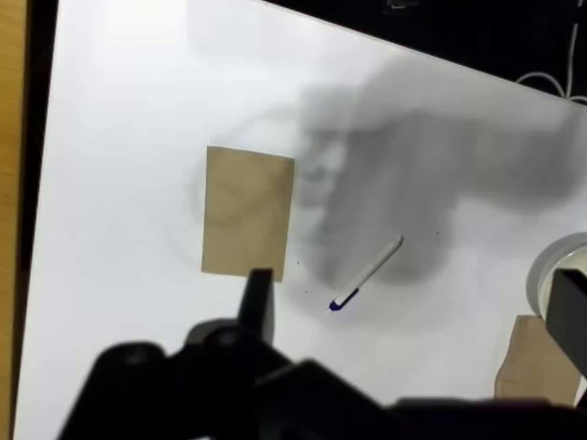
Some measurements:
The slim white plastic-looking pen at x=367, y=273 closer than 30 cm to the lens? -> no
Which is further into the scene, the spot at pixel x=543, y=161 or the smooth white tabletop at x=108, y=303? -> the smooth white tabletop at x=108, y=303
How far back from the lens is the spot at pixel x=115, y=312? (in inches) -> approximately 27.4 in
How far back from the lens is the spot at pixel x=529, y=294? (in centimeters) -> approximately 61.6 cm
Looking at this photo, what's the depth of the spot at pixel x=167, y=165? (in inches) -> approximately 24.4 in
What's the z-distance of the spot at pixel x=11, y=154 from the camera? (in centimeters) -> approximately 60.2 cm
